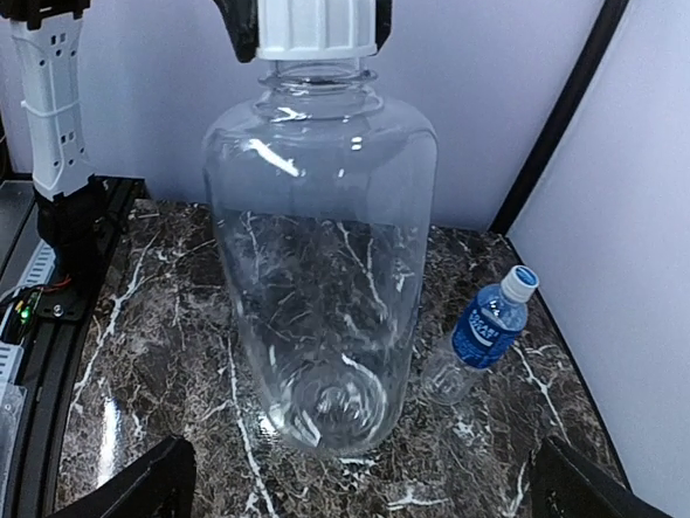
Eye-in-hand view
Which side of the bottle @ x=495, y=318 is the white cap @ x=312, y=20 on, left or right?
left
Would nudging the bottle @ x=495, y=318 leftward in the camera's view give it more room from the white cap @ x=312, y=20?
no
